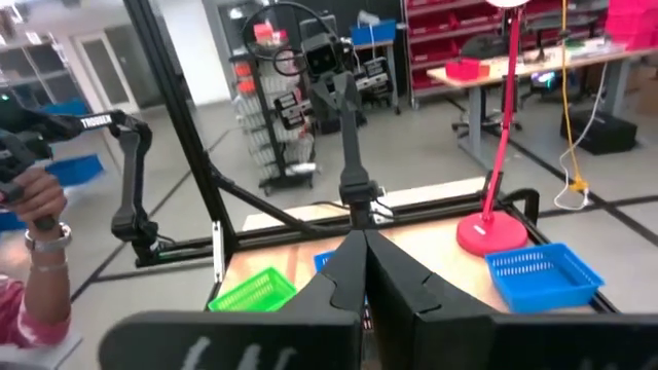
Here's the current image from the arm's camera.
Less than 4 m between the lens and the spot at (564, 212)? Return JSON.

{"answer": true}

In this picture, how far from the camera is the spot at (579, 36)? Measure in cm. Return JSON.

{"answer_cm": 278.0}

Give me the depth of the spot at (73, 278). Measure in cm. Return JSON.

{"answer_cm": 246.4}

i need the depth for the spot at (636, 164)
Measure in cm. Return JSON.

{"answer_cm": 229.5}

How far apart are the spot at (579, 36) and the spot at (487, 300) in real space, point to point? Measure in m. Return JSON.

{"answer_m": 3.191}

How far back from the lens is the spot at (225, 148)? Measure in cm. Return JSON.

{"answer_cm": 418.8}

